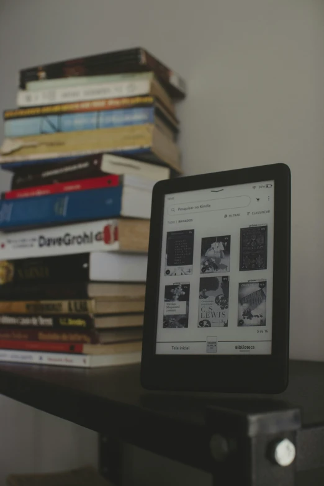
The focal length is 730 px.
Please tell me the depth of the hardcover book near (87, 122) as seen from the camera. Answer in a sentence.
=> Its depth is about 77.6 centimetres.
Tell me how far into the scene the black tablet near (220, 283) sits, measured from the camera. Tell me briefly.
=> Around 55.5 centimetres.
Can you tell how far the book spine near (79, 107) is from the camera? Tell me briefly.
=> Estimated at 78.1 centimetres.
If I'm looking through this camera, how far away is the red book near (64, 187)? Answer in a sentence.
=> The red book near (64, 187) sits about 75.1 centimetres away.
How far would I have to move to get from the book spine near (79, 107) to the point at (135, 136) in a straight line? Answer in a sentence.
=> I'd say 7.6 centimetres.
